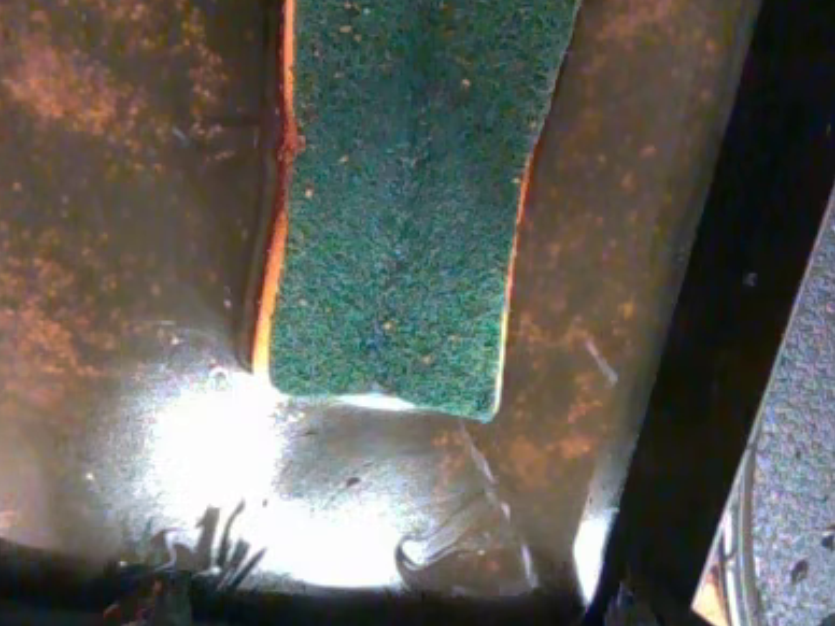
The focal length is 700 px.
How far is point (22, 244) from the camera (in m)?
0.15
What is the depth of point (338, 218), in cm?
12.7
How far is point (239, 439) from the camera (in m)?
0.17
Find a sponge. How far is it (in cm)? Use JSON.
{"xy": [422, 54], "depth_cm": 12.0}
